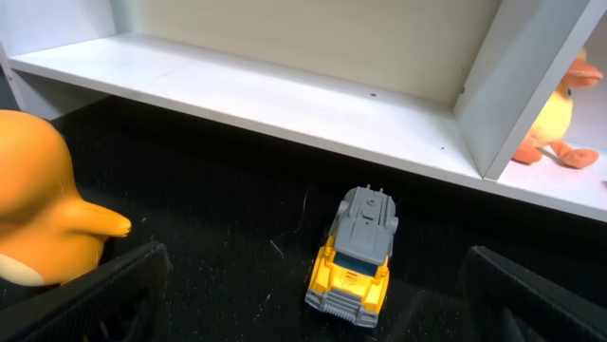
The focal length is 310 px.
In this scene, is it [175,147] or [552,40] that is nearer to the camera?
[552,40]

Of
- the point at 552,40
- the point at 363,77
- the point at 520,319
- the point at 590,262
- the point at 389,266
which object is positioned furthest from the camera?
the point at 363,77

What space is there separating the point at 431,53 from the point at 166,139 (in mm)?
379

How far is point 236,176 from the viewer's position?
37.9cm

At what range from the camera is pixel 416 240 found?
32.9 centimetres

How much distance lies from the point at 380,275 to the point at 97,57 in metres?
0.42

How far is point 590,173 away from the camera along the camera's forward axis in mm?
323

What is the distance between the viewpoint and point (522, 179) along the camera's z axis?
0.29 meters

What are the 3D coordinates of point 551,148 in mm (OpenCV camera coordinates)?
(297, -27, 355)

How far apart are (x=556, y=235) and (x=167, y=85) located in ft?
1.62

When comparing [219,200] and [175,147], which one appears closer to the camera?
[219,200]

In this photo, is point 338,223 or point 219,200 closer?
point 338,223

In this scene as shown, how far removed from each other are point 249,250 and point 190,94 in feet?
0.60

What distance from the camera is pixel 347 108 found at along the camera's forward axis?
0.37 m

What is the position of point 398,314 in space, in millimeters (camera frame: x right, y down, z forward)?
(84, 118, 253)

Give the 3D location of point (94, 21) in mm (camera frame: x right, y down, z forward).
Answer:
(-292, -216, 439)

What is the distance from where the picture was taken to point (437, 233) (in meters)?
0.34

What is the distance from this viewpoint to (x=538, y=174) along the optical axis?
0.31 metres

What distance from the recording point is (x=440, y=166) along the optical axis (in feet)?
0.95

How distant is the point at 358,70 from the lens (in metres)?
0.45

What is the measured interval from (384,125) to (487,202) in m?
0.19

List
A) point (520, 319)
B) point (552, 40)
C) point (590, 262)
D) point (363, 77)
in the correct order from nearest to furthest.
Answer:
point (520, 319) → point (552, 40) → point (590, 262) → point (363, 77)

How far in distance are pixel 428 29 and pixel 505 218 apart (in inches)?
10.22
